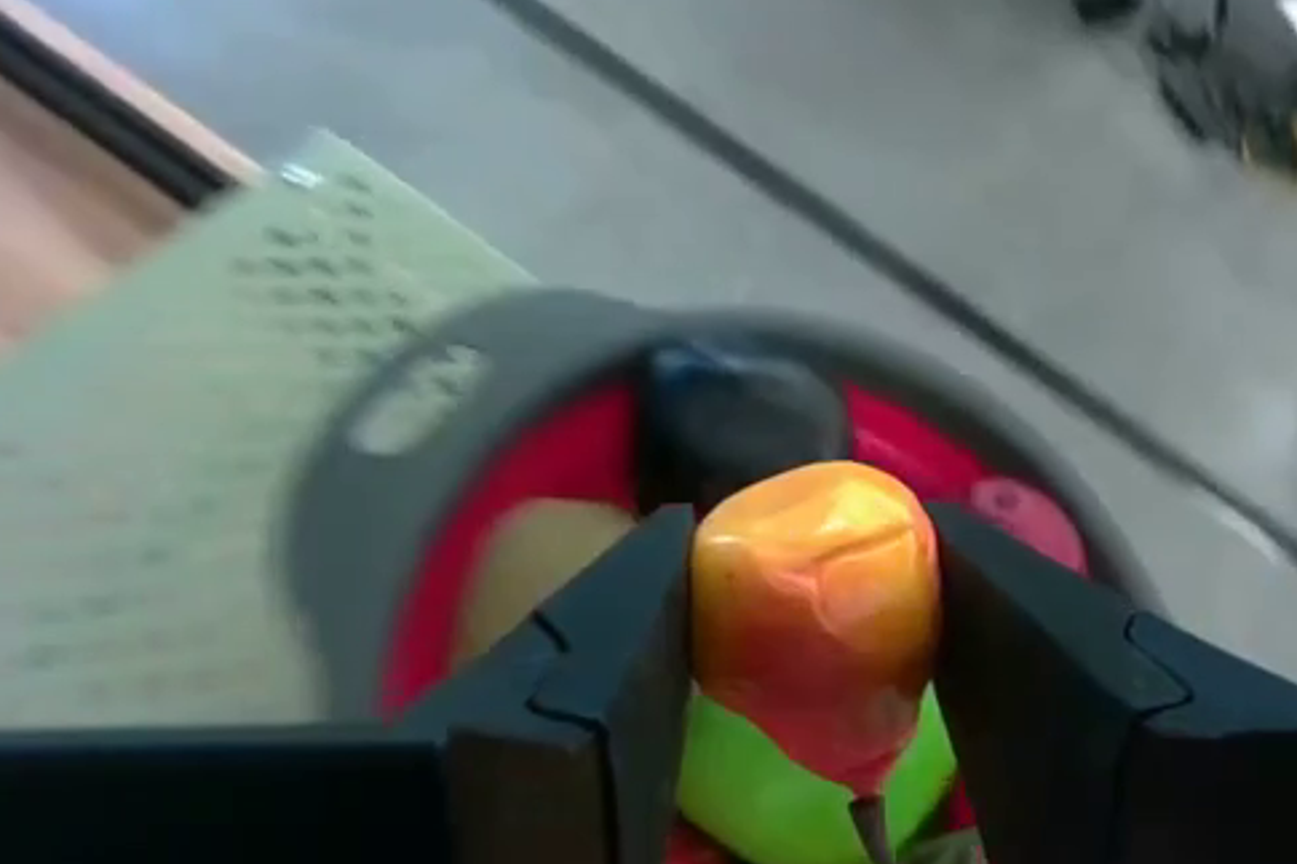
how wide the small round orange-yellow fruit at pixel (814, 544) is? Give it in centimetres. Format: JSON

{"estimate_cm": 2.5}

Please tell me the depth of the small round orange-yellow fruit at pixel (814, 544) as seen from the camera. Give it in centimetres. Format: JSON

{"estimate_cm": 8.9}

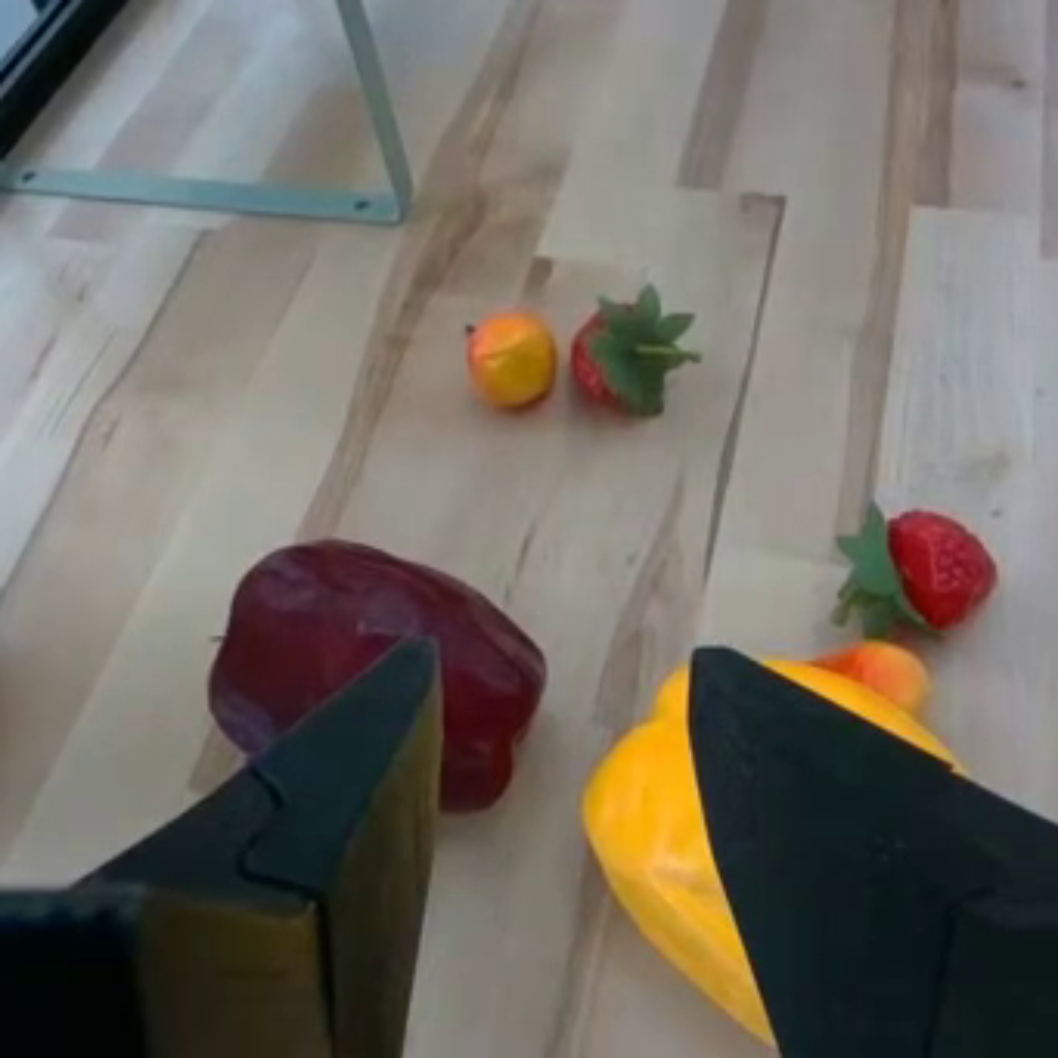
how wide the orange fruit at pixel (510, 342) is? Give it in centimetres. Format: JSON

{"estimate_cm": 2.8}

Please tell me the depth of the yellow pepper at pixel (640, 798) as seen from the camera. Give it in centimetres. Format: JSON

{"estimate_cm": 20.9}

